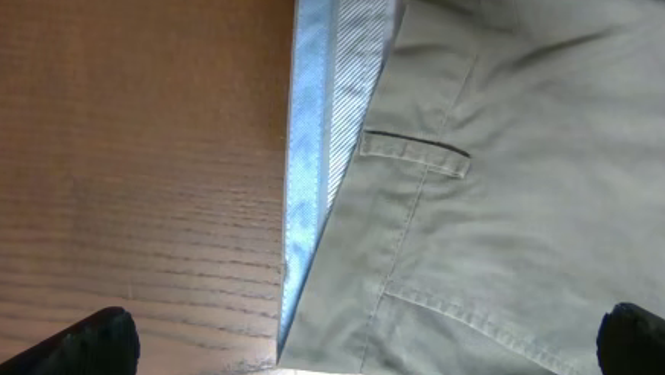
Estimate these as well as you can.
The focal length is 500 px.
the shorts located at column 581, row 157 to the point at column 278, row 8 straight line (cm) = 15.2
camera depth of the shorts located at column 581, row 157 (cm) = 21.4
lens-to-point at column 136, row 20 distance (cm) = 22.1
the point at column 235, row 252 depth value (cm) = 23.6
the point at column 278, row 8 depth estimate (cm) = 22.1
